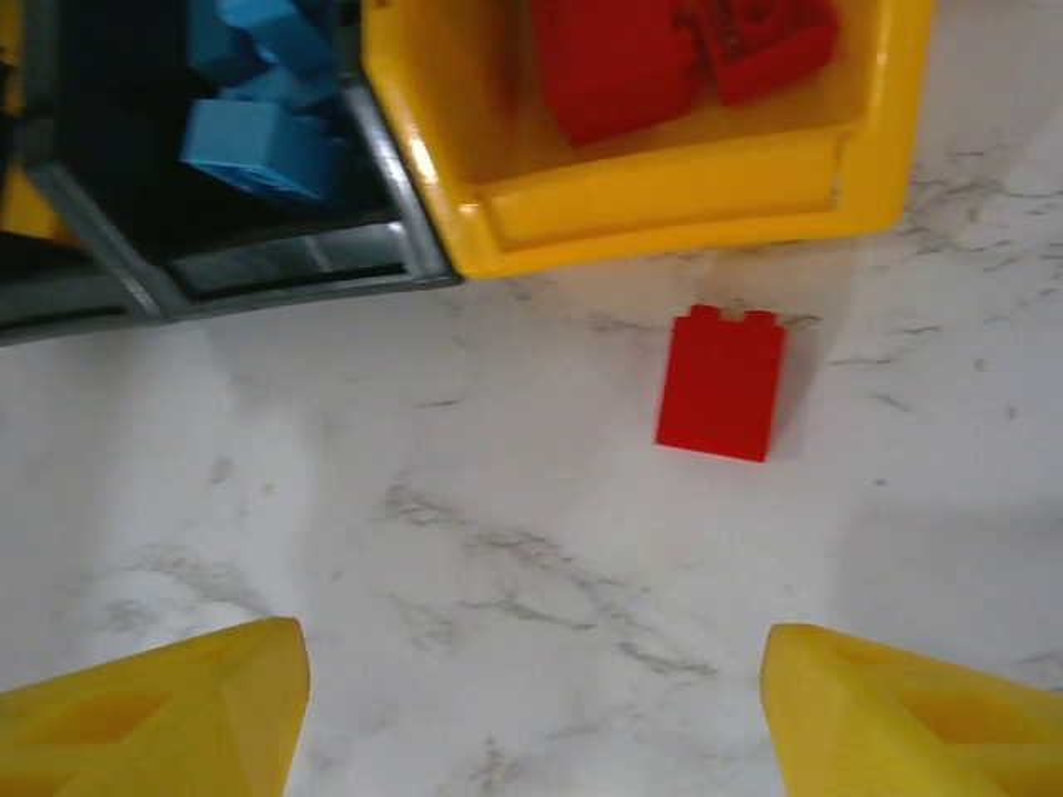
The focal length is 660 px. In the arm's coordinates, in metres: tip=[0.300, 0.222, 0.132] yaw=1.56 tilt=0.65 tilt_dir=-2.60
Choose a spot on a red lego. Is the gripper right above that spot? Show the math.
Red lego: at (724, 366)
Going straight down, the gripper lands at: (677, 560)
Gap right in the image ≈ 0.018 m
Gap up in the image ≈ 0.057 m
Image right, in the arm's axes = (cos(yaw), sin(yaw)) = (cos(1.56), sin(1.56)) = (0.011, 1.000)
Image up, in the arm's axes = (-sin(yaw), cos(yaw)) = (-1.000, 0.011)
Move = gap right · image right + gap up · image up = 0.018 · (0.011, 1.000) + 0.057 · (-1.000, 0.011) = (-0.057, 0.019) m
Target = tip + move = (0.300, 0.222) + (-0.057, 0.019) = (0.243, 0.241) m
Distance to move = √((-0.057)² + 0.019²) = 0.060 m
Lined up (within 0.02 m)? 0.060 ≥ 0.02, so no
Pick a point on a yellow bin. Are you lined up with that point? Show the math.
Yellow bin: at (809, 161)
Going straight down, the gripper lands at: (677, 560)
Gap right in the image ≈ 0.042 m
Gap up in the image ≈ 0.101 m
Image right, in the arm's axes = (cos(yaw), sin(yaw)) = (cos(1.56), sin(1.56)) = (0.011, 1.000)
Image up, in the arm's axes = (-sin(yaw), cos(yaw)) = (-1.000, 0.011)
Move = gap right · image right + gap up · image up = 0.042 · (0.011, 1.000) + 0.101 · (-1.000, 0.011) = (-0.101, 0.043) m
Target = tip + move = (0.300, 0.222) + (-0.101, 0.043) = (0.199, 0.265) m
Distance to move = √((-0.101)² + 0.043²) = 0.110 m
Lined up (within 0.02 m)? 0.110 ≥ 0.02, so no
